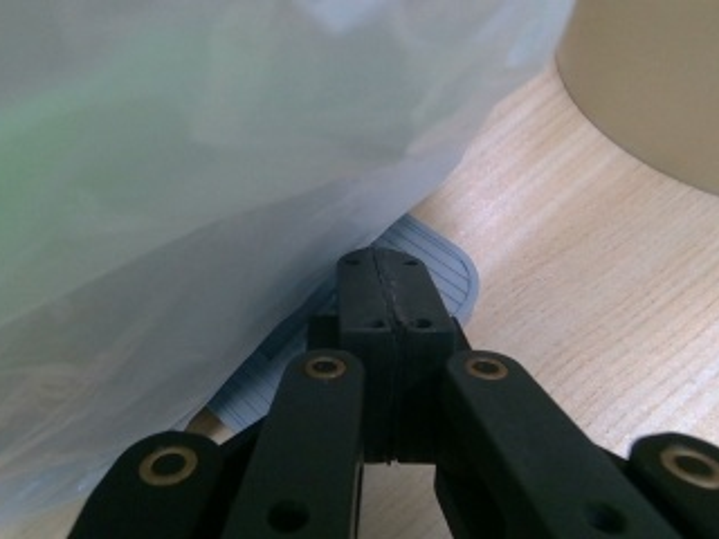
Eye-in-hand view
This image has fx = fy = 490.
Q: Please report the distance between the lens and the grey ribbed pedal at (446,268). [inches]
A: 4.8 in, roughly.
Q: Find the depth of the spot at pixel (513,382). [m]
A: 0.069 m from the camera.
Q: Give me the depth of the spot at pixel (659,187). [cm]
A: It's roughly 14.2 cm from the lens.
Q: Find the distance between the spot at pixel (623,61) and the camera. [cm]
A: Somewhere near 13.8 cm.
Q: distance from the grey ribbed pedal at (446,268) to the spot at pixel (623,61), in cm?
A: 7.9 cm
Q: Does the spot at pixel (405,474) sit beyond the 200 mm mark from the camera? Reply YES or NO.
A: NO
